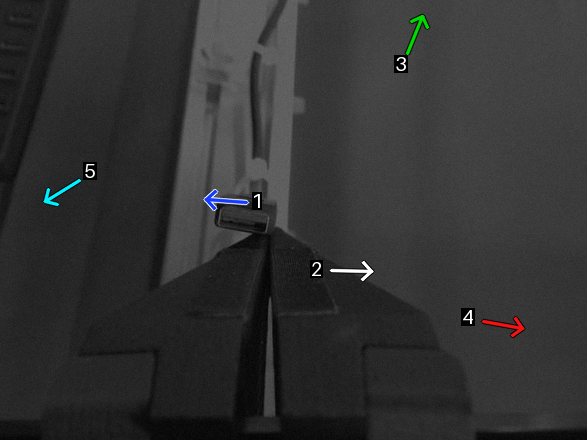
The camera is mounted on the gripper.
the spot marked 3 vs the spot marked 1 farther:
The spot marked 3
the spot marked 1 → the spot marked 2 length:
10cm
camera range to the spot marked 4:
32cm
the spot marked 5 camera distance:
32cm
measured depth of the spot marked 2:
32cm
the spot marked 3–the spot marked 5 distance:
27cm
